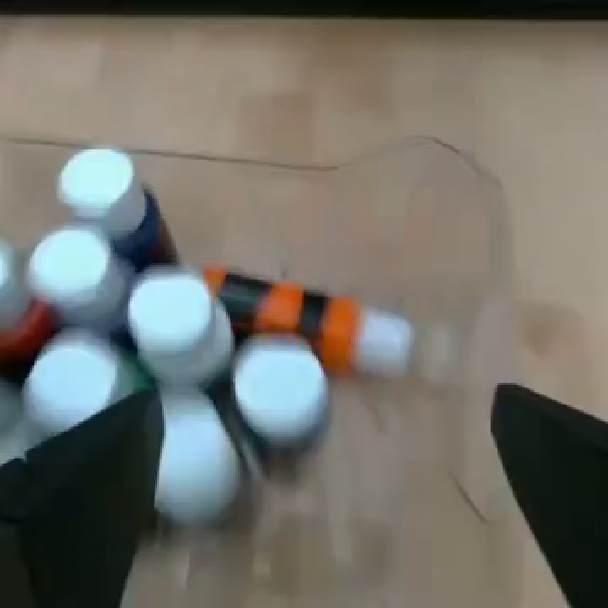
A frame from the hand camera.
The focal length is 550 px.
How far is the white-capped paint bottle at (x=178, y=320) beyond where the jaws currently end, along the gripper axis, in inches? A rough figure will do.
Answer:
roughly 2in
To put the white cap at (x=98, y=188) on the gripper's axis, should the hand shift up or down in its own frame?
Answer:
up
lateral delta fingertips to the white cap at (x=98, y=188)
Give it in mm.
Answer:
left: 72mm
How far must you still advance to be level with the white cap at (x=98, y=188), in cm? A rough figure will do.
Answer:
roughly 10cm
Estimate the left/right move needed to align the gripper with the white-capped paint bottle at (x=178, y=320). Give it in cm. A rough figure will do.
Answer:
left: 4cm
